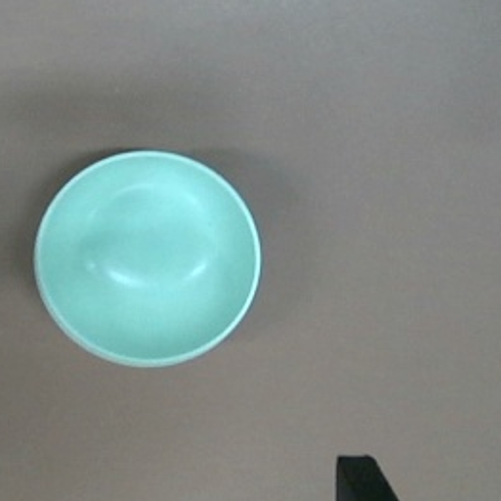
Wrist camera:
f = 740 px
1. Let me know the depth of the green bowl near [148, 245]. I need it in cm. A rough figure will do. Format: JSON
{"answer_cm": 48}
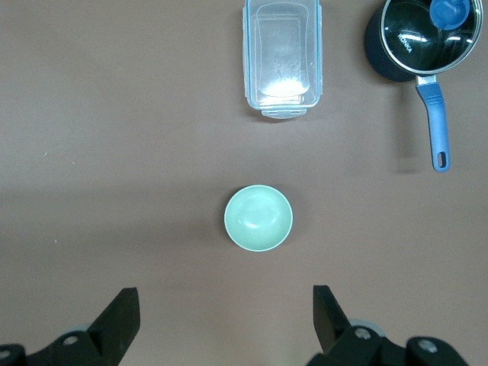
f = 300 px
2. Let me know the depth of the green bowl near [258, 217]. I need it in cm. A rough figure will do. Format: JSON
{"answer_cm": 62}
